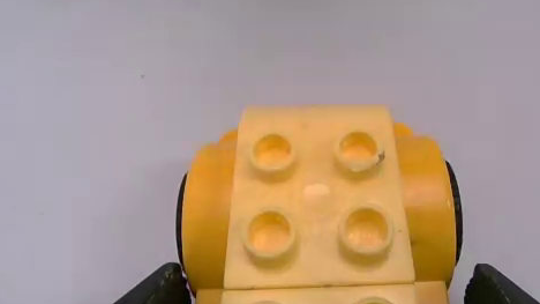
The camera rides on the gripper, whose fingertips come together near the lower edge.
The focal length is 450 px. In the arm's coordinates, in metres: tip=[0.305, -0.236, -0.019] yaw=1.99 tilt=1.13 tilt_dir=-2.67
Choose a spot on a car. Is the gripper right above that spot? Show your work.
Car: pixel (317, 205)
Where the gripper would land: (323, 290)
Error right in the image ~ 0.002 m
Error up in the image ~ 0.009 m
Image right, in the arm's axes = (cos(yaw), sin(yaw)) = (cos(1.99), sin(1.99)) = (-0.407, 0.913)
Image up, in the arm's axes = (-sin(yaw), cos(yaw)) = (-0.913, -0.407)
Move = error right * image right + error up * image up = 0.002 * (-0.407, 0.913) + 0.009 * (-0.913, -0.407) = (-0.009, -0.002) m
Target = tip + move = (0.305, -0.236) + (-0.009, -0.002) = (0.296, -0.238) m
Length of the move = sqrt((-0.009)**2 + (-0.002)**2) = 0.009 m
Lined up (within 0.02 m)? 0.009 < 0.02, so yes
